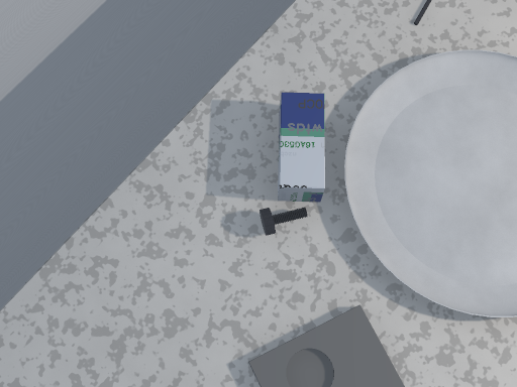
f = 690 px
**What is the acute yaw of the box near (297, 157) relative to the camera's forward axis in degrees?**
Approx. 0°.

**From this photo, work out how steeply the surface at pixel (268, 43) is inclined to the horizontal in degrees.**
Approx. 0°.

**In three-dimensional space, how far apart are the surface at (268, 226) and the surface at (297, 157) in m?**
Approx. 0.066 meters.

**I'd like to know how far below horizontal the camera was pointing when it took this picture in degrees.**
Approx. 72°.

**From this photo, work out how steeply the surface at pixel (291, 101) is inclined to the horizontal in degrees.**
Approx. 0°.

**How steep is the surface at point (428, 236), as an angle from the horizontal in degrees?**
Approx. 0°.

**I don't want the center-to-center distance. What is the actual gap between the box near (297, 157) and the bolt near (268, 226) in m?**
Approx. 0.009 meters.

